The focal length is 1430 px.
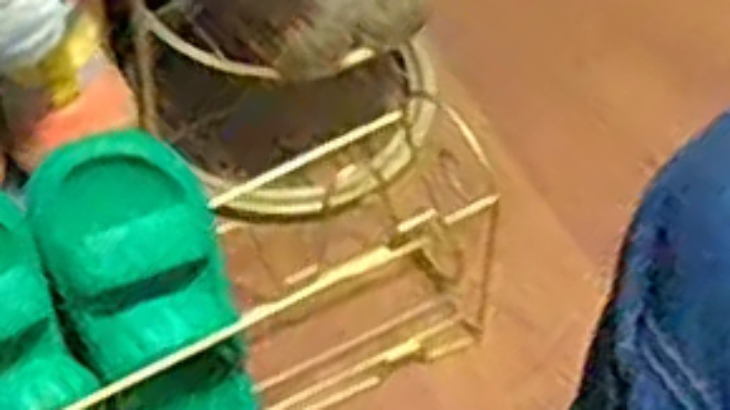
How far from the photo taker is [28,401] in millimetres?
867

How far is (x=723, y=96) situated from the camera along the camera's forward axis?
1.210m

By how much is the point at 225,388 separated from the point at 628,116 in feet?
1.429

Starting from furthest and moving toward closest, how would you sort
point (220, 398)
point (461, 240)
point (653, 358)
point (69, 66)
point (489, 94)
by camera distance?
point (489, 94), point (461, 240), point (220, 398), point (69, 66), point (653, 358)

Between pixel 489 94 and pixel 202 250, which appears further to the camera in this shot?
pixel 489 94

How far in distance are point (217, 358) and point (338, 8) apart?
0.252 meters

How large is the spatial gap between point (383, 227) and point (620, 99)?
234mm

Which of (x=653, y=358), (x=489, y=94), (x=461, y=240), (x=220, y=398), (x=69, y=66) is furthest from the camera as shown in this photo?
(x=489, y=94)

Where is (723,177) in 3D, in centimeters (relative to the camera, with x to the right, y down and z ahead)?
(15.0, -1.2, 62.1)

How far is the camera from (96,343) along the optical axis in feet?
2.950

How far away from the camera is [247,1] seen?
1.003m

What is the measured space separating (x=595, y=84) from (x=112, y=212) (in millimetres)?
471

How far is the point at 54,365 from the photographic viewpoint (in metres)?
0.877

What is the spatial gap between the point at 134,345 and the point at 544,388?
348mm

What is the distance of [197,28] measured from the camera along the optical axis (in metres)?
1.017

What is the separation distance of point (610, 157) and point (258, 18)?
34.6cm

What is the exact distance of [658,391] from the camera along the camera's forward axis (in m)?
0.615

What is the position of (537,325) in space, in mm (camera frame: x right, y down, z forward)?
(128, 90, 1089)

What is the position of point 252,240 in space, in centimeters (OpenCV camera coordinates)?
(-8.5, 2.7, 108.1)

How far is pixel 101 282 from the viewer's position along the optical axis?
0.906 meters

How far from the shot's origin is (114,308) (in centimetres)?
91.0

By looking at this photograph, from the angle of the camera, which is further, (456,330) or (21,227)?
(456,330)
